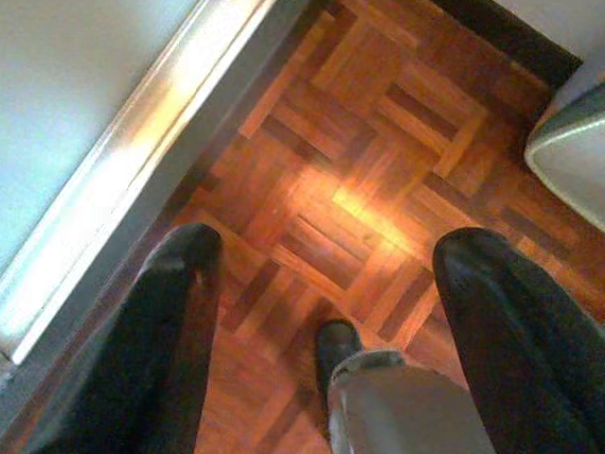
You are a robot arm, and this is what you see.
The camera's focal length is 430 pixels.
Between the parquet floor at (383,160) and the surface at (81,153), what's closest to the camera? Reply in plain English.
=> That would be the surface at (81,153).
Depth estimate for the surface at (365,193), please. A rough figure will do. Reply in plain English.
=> About 25 inches.
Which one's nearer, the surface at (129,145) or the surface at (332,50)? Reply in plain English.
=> Closer: the surface at (129,145)
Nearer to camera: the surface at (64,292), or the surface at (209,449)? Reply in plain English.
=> The surface at (64,292).
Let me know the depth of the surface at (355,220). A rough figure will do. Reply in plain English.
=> I'd say 25 inches.
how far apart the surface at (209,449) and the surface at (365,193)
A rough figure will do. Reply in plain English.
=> Straight line: 17 inches.
